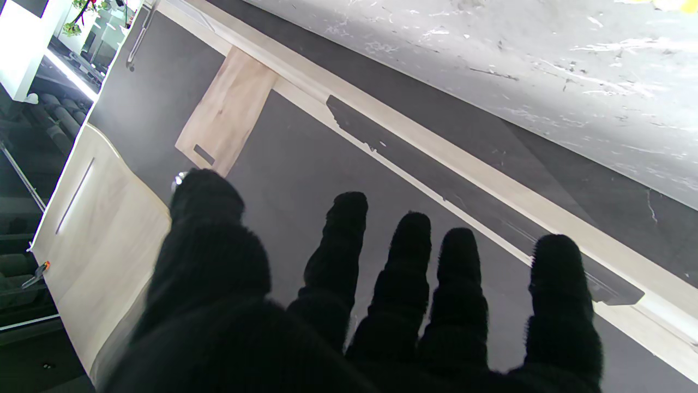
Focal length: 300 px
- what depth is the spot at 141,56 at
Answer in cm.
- The camera is 87.1 cm from the spot at 141,56.
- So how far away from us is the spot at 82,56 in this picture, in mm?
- Estimated at 2565 mm.
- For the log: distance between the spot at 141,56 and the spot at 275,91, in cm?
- Estimated: 52.3 cm.
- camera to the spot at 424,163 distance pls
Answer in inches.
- Looks like 20.3 in.
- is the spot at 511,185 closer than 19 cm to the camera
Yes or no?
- no
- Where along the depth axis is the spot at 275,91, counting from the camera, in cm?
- Estimated at 67.2 cm.
